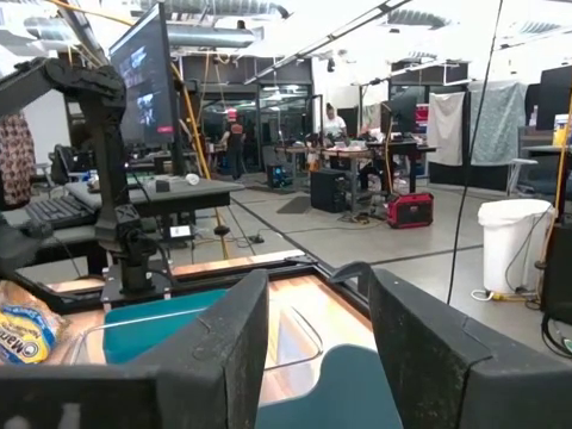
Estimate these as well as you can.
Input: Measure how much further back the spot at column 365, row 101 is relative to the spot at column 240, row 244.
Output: 2.11m
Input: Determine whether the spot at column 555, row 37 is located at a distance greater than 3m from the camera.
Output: yes
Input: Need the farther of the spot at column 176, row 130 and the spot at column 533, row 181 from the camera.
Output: the spot at column 533, row 181
